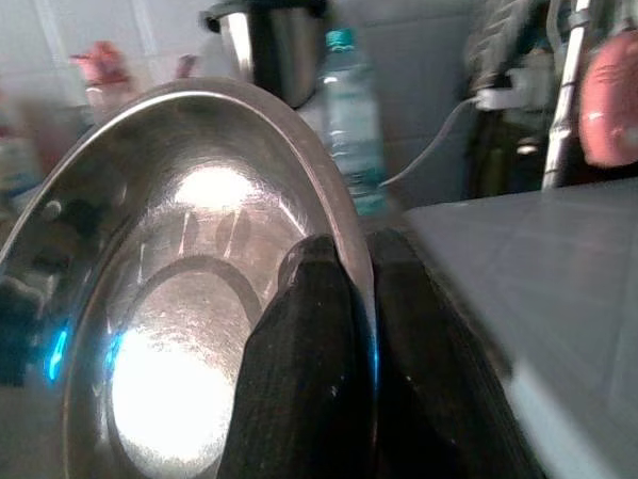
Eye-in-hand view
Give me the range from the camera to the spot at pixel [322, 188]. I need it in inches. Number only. 3.5
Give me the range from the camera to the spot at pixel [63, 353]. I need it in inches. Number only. 6.7
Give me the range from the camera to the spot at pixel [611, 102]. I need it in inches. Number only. 18.6
